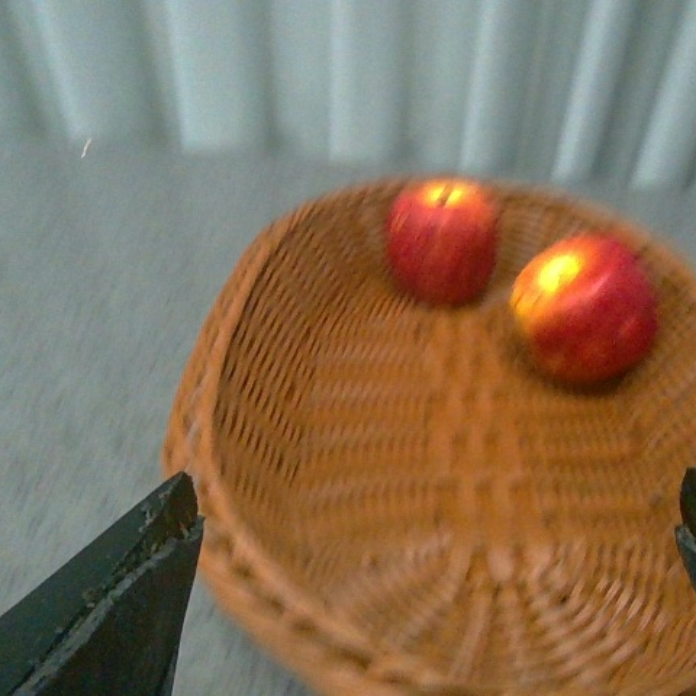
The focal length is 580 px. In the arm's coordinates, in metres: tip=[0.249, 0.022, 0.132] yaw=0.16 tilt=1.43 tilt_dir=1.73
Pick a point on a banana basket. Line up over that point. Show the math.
Banana basket: pixel (435, 521)
Where the gripper would land: (404, 653)
Offset right in the image ≈ 0.018 m
Offset up in the image ≈ 0.074 m
Image right, in the arm's axes = (cos(yaw), sin(yaw)) = (cos(0.16), sin(0.16)) = (0.987, 0.159)
Image up, in the arm's axes = (-sin(yaw), cos(yaw)) = (-0.159, 0.987)
Move = offset right × image right + offset up × image up = 0.018 × (0.987, 0.159) + 0.074 × (-0.159, 0.987) = (0.006, 0.076) m
New position = tip + move = (0.249, 0.022) + (0.006, 0.076) = (0.255, 0.098) m
Length of the move = √(0.006² + 0.076²) = 0.076 m
Lined up before moving (within 0.02 m)? 0.076 ≥ 0.02, so no
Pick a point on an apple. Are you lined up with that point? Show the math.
Apple: pixel (583, 297)
Where the gripper would land: (404, 653)
Offset right in the image ≈ 0.088 m
Offset up in the image ≈ 0.157 m
Image right, in the arm's axes = (cos(yaw), sin(yaw)) = (cos(0.16), sin(0.16)) = (0.987, 0.159)
Image up, in the arm's axes = (-sin(yaw), cos(yaw)) = (-0.159, 0.987)
Move = offset right × image right + offset up × image up = 0.088 × (0.987, 0.159) + 0.157 × (-0.159, 0.987) = (0.062, 0.169) m
New position = tip + move = (0.249, 0.022) + (0.062, 0.169) = (0.311, 0.191) m
Length of the move = √(0.062² + 0.169²) = 0.180 m
Lined up (within 0.02 m)? 0.180 ≥ 0.02, so no
